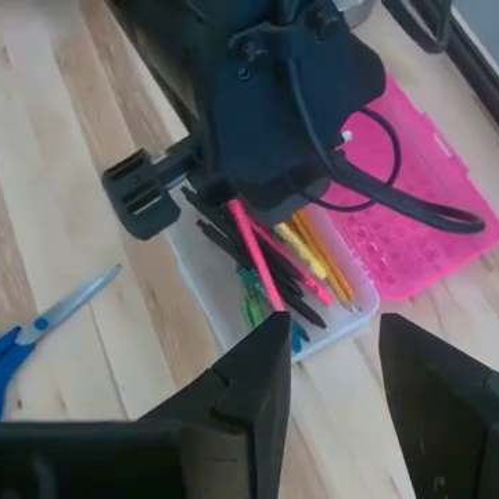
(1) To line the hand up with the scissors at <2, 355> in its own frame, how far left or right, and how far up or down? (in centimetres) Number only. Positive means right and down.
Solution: (-25.4, 15.4)
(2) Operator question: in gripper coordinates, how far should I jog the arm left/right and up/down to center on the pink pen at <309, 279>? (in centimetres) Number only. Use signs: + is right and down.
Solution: (0.2, 10.6)
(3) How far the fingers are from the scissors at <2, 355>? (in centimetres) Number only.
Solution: 37.0
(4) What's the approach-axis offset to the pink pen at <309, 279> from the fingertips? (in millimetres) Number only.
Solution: 270
